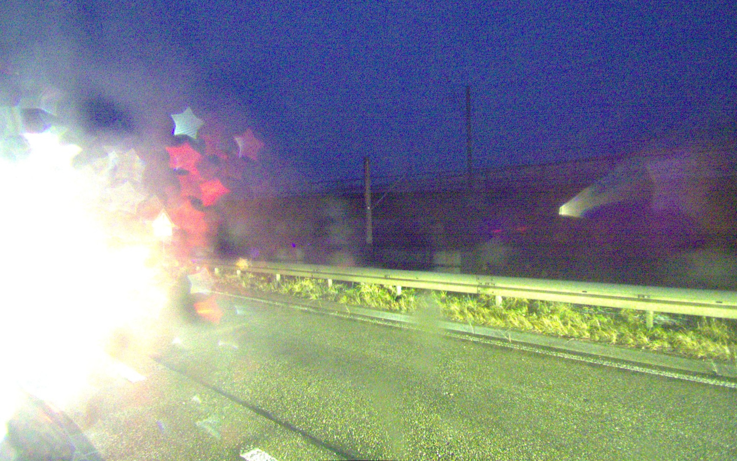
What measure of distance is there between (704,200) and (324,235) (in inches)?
1160

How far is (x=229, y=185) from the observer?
145 ft

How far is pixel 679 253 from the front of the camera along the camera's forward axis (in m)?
18.7

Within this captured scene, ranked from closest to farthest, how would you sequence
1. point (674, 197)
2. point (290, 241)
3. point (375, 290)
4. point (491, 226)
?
point (375, 290)
point (674, 197)
point (491, 226)
point (290, 241)

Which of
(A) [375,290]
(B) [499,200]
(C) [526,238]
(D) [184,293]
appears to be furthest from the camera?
(C) [526,238]

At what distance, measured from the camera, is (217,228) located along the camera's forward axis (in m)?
54.2

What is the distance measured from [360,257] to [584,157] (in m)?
19.1

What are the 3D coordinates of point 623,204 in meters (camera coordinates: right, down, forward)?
(9.50, -0.89, 13.93)

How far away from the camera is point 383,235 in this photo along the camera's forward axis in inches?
1269

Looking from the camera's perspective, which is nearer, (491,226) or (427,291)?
(427,291)

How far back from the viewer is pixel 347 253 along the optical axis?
35527mm

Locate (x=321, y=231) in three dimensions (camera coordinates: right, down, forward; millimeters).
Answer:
(-4071, 176, 38098)

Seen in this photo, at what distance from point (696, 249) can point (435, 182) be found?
15.3 meters

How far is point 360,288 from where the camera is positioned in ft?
27.2

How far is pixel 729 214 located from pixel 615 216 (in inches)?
132

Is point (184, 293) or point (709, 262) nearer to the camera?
point (184, 293)

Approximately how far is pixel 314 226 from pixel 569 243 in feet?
78.4

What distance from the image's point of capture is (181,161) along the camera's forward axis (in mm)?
16265

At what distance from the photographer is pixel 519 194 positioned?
1637 centimetres

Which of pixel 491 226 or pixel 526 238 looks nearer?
pixel 526 238

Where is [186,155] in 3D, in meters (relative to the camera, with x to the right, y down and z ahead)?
(-7.53, -3.05, 16.40)

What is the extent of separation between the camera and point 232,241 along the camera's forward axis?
168ft

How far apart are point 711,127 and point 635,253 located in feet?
21.4
